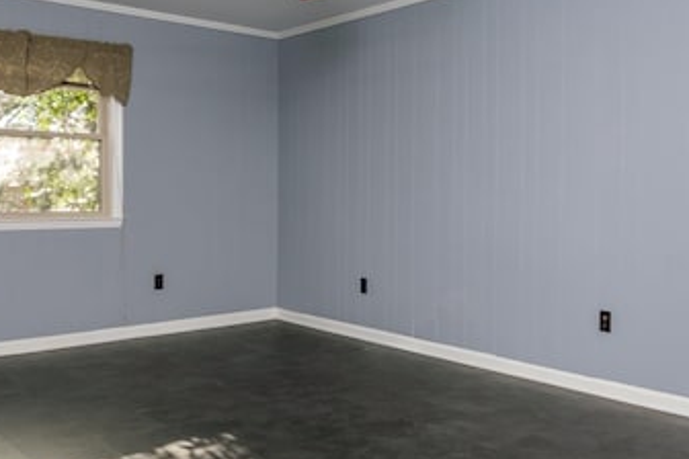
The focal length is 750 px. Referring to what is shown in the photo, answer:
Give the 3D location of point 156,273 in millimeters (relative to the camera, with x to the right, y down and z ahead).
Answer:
(-1459, 340, 6026)

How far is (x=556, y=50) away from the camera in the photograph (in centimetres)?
431

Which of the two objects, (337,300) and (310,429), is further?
(337,300)

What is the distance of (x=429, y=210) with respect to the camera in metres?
5.23

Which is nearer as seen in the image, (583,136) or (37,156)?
(583,136)

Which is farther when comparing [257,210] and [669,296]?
[257,210]

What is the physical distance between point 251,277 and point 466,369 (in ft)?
7.92

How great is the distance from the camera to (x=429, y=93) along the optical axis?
519 centimetres

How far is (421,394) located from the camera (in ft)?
13.8

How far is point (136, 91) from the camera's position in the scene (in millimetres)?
5869

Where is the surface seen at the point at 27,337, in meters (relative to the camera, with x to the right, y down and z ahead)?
(-2.20, 0.75, 5.46)

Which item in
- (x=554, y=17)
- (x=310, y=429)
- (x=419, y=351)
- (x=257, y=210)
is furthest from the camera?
(x=257, y=210)

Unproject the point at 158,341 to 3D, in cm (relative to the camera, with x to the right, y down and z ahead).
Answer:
(-138, 83, 578)

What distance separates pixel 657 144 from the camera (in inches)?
151

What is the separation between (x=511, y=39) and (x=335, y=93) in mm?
1846

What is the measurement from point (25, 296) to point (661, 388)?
4207mm

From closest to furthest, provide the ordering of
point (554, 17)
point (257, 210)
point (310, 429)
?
point (310, 429) < point (554, 17) < point (257, 210)

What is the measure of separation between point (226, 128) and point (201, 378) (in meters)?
2.47

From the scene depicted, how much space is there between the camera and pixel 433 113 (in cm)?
516

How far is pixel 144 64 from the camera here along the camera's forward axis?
5.90 metres

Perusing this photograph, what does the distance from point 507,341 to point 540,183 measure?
102 cm

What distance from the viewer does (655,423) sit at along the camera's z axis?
11.9 ft

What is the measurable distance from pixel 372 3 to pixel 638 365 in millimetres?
3127
